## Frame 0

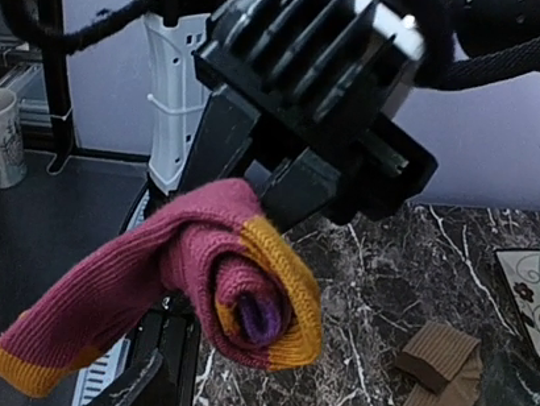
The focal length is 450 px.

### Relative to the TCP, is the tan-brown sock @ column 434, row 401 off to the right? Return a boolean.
true

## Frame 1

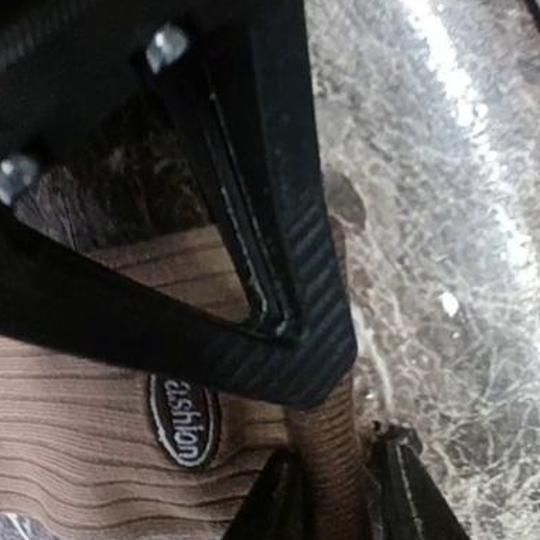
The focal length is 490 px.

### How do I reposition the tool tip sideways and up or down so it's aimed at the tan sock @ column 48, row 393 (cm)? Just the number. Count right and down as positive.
(-7.2, -0.6)

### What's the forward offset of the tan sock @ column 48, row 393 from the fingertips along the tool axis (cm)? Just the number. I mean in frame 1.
0.9

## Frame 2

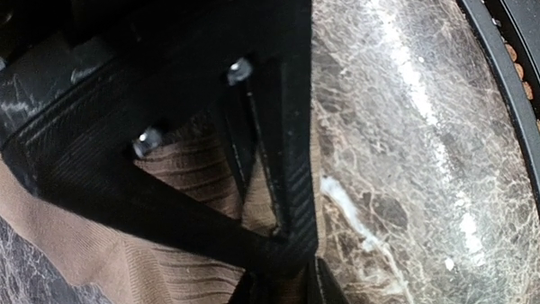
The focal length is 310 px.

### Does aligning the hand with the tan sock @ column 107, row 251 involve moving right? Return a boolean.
false

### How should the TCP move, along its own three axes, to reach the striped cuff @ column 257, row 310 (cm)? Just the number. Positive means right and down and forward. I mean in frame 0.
(-1.9, -0.3, 1.9)

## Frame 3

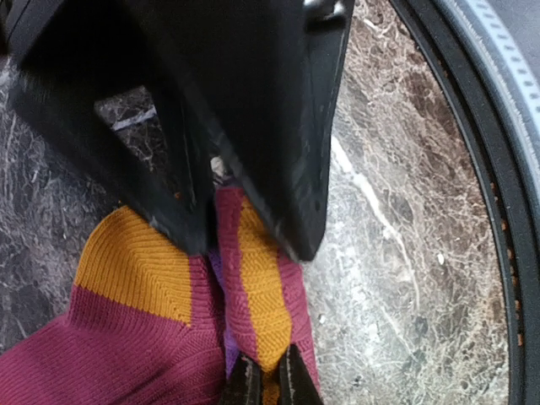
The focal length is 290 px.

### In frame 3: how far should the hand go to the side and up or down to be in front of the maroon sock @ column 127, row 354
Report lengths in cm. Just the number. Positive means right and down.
(-5.6, 0.6)

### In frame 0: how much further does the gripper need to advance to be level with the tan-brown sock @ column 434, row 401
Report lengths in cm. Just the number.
22.5

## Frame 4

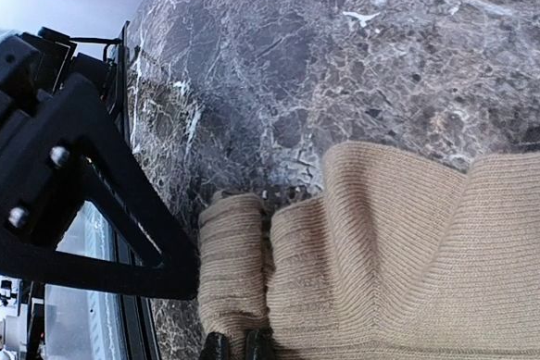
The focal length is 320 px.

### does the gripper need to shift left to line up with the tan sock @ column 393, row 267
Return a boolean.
false

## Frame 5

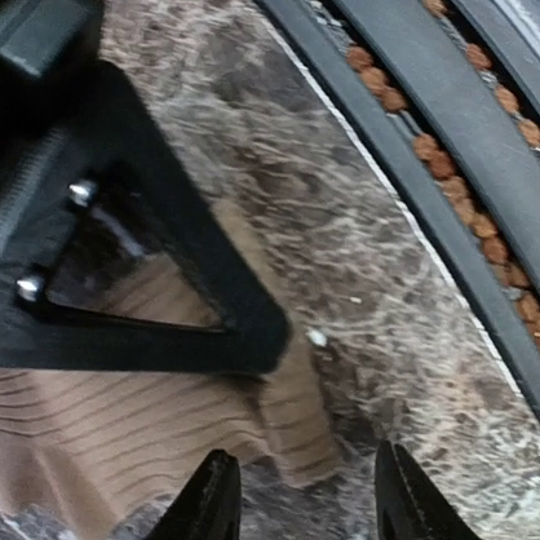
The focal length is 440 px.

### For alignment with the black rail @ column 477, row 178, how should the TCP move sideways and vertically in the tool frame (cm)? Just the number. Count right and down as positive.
(4.7, -5.3)

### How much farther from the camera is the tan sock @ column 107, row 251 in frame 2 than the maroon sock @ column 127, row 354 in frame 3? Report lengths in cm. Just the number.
2.3

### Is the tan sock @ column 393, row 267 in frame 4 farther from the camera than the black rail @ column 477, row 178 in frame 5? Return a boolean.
false

